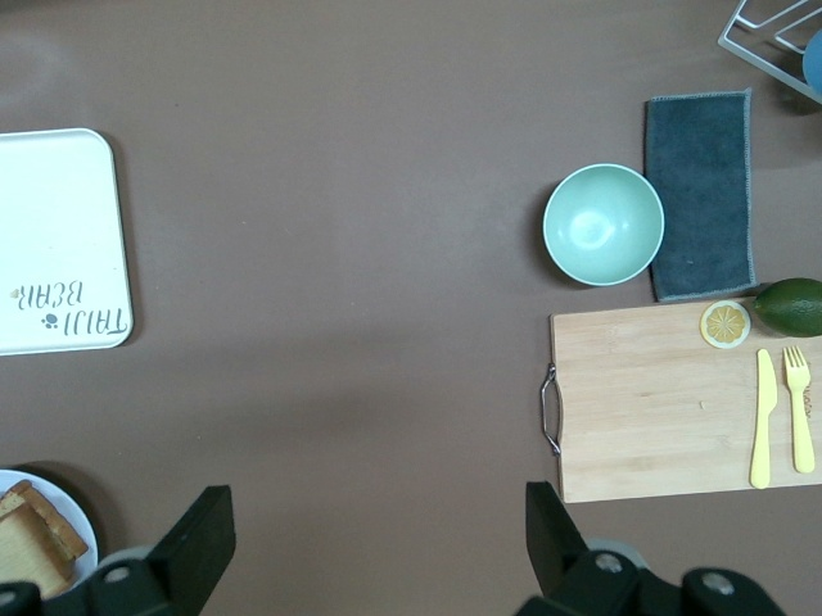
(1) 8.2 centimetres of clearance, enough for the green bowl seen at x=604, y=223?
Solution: no
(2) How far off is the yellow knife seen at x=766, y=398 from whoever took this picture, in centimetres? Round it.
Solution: Looks like 60 centimetres.
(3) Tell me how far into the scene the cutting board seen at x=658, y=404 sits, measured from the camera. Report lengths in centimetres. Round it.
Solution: It's 60 centimetres away.
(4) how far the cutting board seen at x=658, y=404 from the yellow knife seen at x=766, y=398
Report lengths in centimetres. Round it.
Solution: Roughly 13 centimetres.
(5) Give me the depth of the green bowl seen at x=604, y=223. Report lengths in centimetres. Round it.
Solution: Estimated at 58 centimetres.
